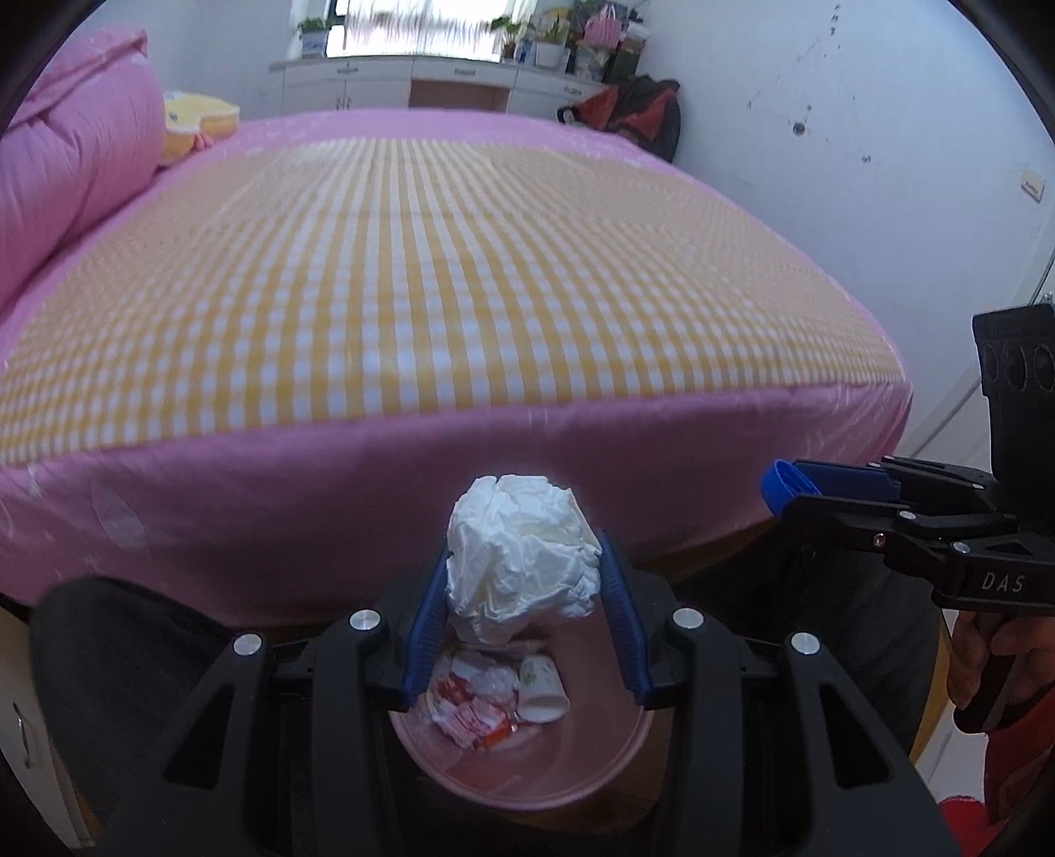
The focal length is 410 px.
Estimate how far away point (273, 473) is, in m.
0.205
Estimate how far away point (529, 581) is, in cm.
8.9
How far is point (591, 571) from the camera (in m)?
0.096
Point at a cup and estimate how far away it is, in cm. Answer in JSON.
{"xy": [544, 701], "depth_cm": 47.7}
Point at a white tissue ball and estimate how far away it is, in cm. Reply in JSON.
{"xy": [525, 552], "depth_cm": 8.9}
